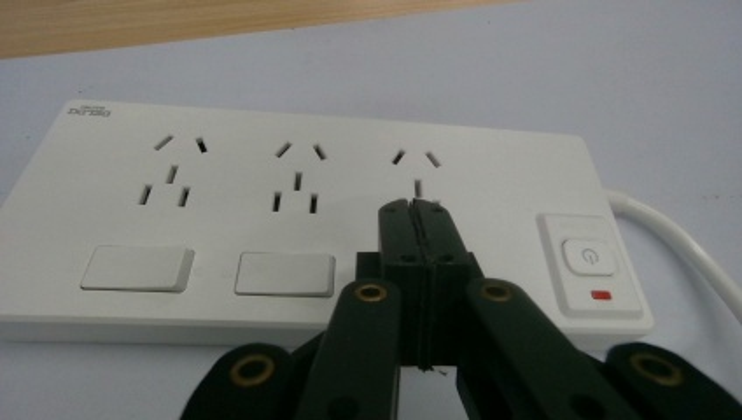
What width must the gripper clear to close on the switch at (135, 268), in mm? 14 mm wide.
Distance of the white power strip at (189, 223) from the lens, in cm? I'd estimate 12.5 cm.
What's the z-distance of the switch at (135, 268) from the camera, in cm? I'd estimate 11.3 cm.
